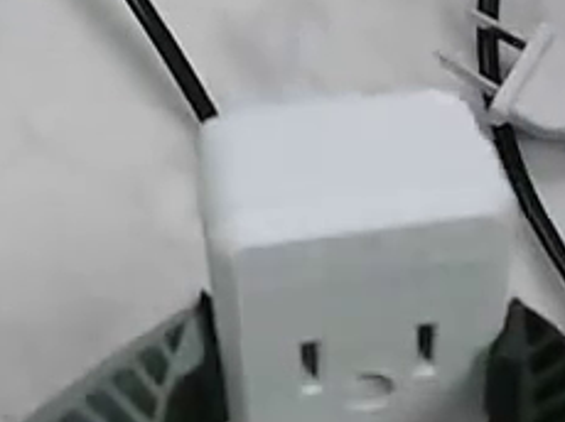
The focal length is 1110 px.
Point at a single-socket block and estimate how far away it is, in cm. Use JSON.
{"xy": [354, 229], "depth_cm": 10.9}
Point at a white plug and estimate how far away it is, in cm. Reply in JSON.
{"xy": [558, 104], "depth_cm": 23.7}
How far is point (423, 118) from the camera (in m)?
0.121
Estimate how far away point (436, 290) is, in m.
0.115
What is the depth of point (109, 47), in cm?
26.6
